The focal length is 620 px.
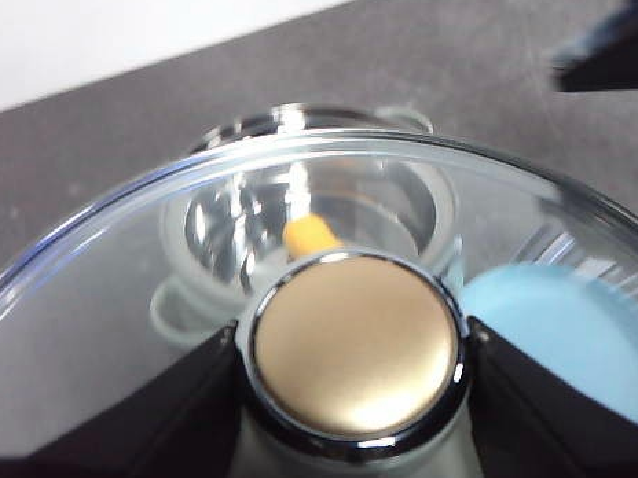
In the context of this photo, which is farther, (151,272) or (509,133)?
(509,133)

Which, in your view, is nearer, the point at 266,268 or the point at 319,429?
the point at 319,429

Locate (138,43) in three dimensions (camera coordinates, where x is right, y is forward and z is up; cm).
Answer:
(-24.7, 86.1, 26.9)

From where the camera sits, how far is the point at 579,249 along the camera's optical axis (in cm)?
18.3

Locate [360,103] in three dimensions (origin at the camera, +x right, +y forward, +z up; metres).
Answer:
(0.054, 0.792, 0.174)

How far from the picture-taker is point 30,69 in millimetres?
812

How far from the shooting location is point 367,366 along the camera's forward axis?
0.10m

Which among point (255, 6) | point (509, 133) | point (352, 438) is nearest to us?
point (352, 438)

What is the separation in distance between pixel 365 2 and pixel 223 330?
3.069 feet

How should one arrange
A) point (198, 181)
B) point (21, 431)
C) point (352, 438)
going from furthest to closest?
point (198, 181) → point (21, 431) → point (352, 438)

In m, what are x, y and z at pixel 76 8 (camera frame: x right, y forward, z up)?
(-0.302, 0.791, 0.289)

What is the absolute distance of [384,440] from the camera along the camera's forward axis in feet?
0.32

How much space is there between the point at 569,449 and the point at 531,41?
2.912ft

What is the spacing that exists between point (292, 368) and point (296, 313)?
0.01 meters

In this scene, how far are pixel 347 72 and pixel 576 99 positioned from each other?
0.30 m

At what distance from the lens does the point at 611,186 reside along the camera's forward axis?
670 millimetres

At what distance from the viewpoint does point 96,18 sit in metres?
0.81

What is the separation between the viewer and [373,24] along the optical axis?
92.0 centimetres

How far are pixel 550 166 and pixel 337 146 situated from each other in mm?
563

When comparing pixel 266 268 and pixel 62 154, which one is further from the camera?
pixel 62 154

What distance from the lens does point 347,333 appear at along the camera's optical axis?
0.357 ft

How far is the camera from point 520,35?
879 mm

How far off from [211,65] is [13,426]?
0.76 metres
